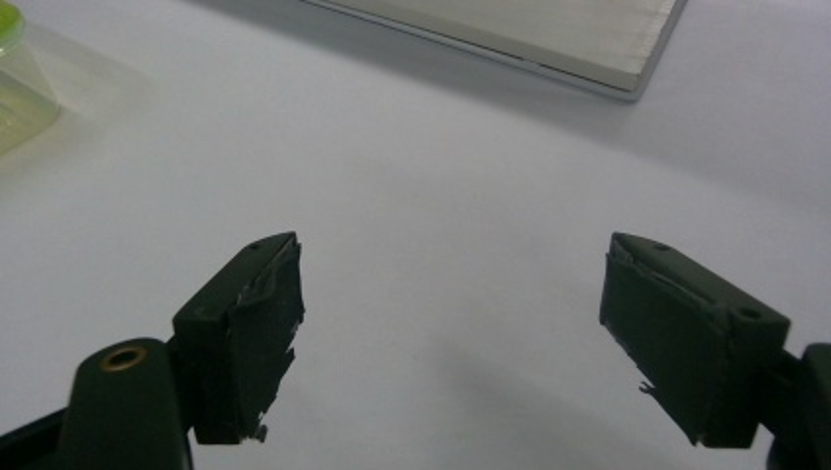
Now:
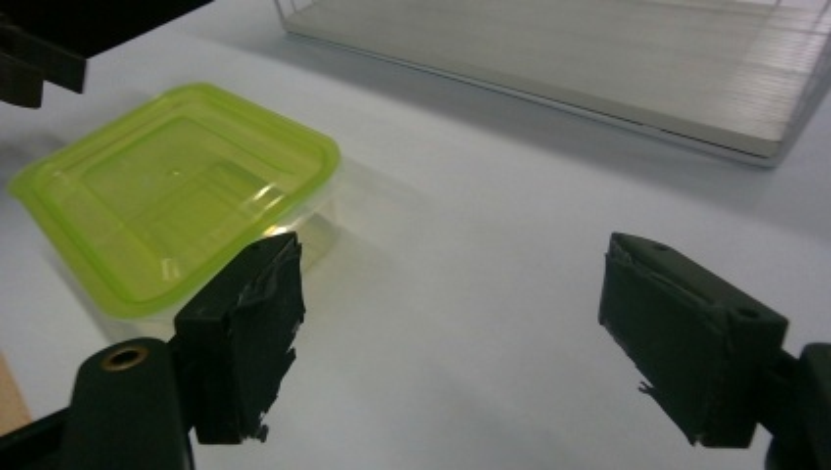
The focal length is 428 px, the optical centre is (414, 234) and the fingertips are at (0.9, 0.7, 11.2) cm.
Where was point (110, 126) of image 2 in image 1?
out of view
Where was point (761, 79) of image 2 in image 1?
[628, 17]
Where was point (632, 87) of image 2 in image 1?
[514, 21]
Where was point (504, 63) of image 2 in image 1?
out of view
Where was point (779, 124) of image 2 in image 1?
[642, 59]
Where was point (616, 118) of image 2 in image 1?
[500, 53]
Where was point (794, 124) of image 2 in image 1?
[651, 57]
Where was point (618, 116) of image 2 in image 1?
[503, 51]
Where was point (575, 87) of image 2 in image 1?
[459, 20]
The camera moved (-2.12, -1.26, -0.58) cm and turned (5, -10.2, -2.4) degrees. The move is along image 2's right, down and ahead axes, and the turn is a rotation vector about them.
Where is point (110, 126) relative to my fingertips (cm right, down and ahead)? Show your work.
Match in image 1: out of view, so can't triangulate
Depth: about 23.4 cm
Right of the camera: about -16.8 cm
Down from the camera: about -6.0 cm
From the fingertips = (right, down, depth) - fingertips = (-16.8, -6.0, 23.4) - (0.9, 0.7, 11.2) = (-17.7, -6.7, 12.2) cm
Between the fingers? no
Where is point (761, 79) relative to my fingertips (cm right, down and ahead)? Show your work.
Match in image 1: (628, 17)
Lens distortion: small
Corrected for the turn = (628, 17) rotated by (-5, 10.2, 2.4) degrees = (731, 52)
Shift in x = 731 - 761 = -30 px
Pixels from centre = 731 - 414 = 317 px
Depth = (focal length * move right - pixels from centre * move ahead) / shift = (428 * (-2.12) - 317 * (-0.58)) / (-30) = (-907.36 - (-183.86)) / (-30) = -723.5 / (-30) = 24.1 cm
Right of the camera: about 19.8 cm
Down from the camera: about -8.9 cm
From the fingertips = (right, down, depth) - fingertips = (19.8, -8.9, 24.1) - (0.9, 0.7, 11.2) = (18.9, -9.6, 12.9) cm
Between the fingers? no
